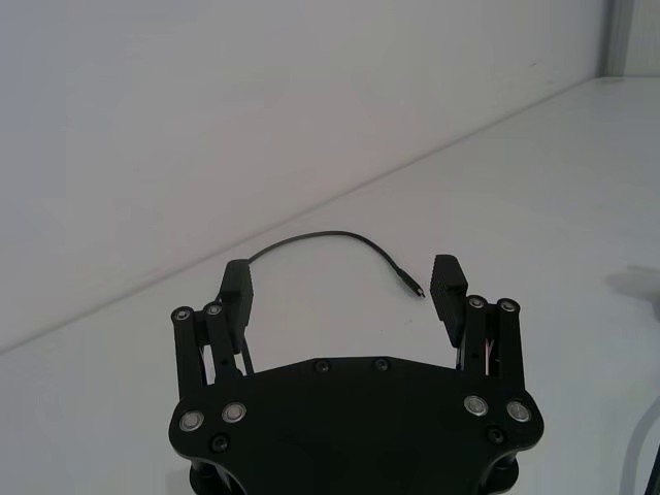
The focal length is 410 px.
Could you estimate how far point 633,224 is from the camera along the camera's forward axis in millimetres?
480

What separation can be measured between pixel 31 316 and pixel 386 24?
56.0 centimetres

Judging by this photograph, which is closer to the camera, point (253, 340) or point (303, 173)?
point (253, 340)

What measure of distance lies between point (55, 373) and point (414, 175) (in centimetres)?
54.7

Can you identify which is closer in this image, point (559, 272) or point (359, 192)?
point (559, 272)

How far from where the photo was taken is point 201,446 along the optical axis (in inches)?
3.77

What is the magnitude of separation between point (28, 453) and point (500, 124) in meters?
0.851

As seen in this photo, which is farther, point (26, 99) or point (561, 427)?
point (26, 99)

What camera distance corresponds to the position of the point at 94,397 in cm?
39.9

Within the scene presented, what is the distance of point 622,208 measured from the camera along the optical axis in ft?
1.685

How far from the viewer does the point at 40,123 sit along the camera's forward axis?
372mm

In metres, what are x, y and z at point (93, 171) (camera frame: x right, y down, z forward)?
(-0.239, -0.078, 0.408)

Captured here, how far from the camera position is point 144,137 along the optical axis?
16.76 inches

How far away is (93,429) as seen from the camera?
0.362m

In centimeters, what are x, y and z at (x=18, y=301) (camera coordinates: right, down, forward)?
(-31.9, 5.4, 41.2)

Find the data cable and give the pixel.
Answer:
(320, 235)

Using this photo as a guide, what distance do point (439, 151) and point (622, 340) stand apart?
457mm

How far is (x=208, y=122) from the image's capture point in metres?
0.458
